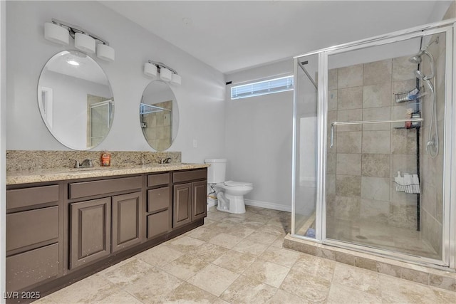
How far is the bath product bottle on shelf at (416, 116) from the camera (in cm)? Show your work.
Endpoints: (415, 111), (417, 127)
Actual size ≈ 17.7 cm
Size in the image = sqrt((417 - 415)^2 + (127 - 111)^2) = 16 px
Focal length ≈ 210 px
Distance = focal length * actual size / size in the image = 210 * 17.7 / 16 = 232.3 cm
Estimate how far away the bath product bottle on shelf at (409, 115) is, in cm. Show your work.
Endpoints: (409, 108), (407, 128)
Actual size ≈ 23.5 cm
Size in the image = sqrt((409 - 407)^2 + (128 - 108)^2) = 20 px
Distance = focal length * actual size / size in the image = 210 * 23.5 / 20 = 246.8 cm
